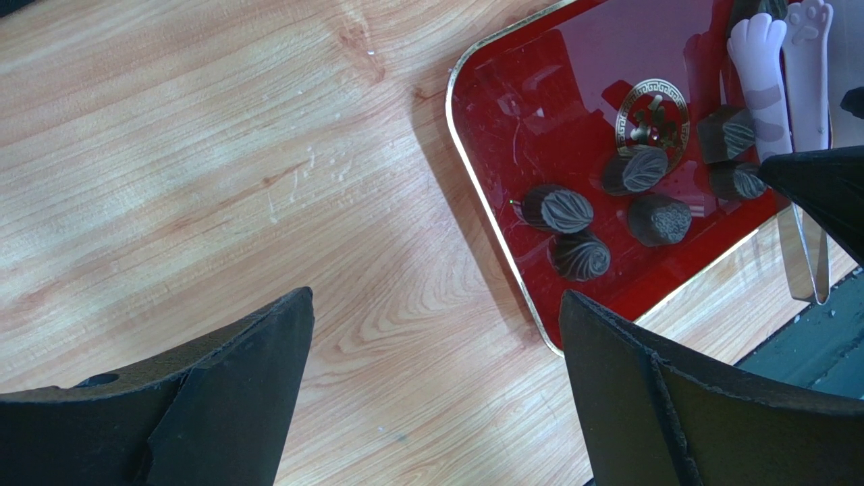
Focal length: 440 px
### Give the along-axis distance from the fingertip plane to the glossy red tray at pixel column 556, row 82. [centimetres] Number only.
12.3

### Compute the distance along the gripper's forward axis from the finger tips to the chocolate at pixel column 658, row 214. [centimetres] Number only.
8.9

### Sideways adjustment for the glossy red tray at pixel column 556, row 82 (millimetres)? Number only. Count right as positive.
59

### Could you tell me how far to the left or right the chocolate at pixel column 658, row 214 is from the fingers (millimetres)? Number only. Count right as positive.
122

